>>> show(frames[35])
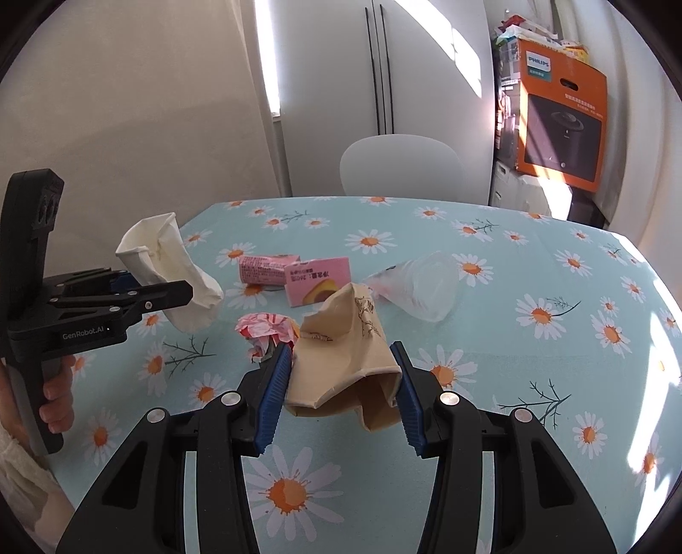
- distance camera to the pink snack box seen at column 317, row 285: 243 mm
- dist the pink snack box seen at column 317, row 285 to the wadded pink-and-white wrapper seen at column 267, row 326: 81 mm
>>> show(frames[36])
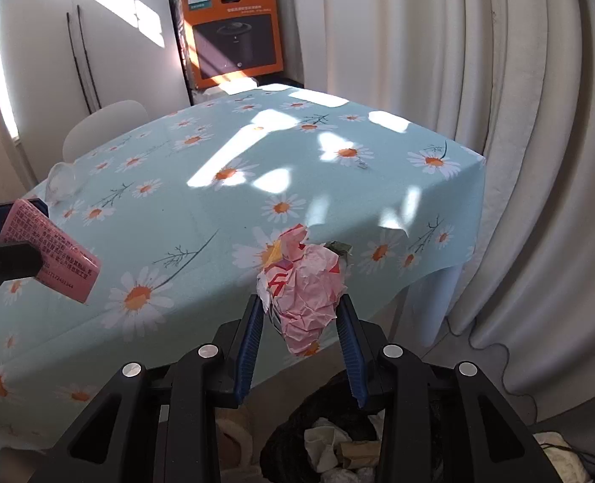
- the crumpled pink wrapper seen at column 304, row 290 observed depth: 105 mm
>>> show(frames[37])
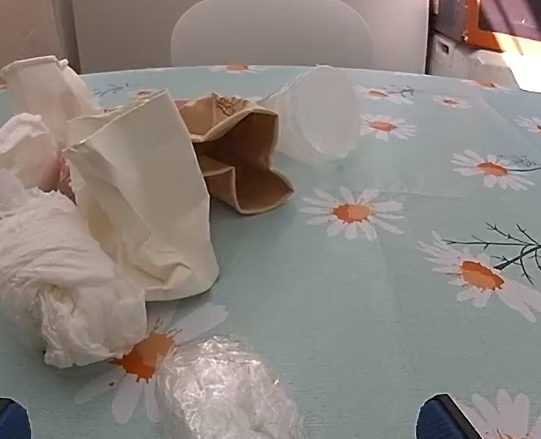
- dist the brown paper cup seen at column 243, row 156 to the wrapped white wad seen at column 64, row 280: 124 mm
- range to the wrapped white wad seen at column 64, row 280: 140 mm
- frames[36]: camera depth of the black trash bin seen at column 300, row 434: 325 mm
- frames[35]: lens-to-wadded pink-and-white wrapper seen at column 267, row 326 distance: 173 mm
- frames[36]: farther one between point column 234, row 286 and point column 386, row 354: point column 234, row 286
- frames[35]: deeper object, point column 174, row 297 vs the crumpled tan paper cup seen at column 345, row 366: point column 174, row 297
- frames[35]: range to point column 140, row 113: 306 mm
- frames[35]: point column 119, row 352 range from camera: 214 mm
